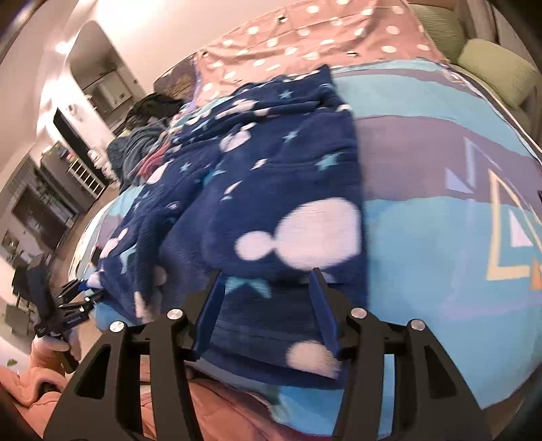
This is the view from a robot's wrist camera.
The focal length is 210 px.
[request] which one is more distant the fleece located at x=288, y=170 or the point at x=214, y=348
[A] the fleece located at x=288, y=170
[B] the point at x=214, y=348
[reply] [A] the fleece located at x=288, y=170
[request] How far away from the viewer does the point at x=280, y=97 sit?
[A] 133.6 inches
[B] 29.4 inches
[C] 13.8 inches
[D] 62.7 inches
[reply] [C] 13.8 inches
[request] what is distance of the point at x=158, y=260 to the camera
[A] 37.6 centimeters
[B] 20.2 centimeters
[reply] [B] 20.2 centimeters
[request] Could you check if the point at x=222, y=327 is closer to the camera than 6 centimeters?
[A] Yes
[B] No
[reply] [B] No
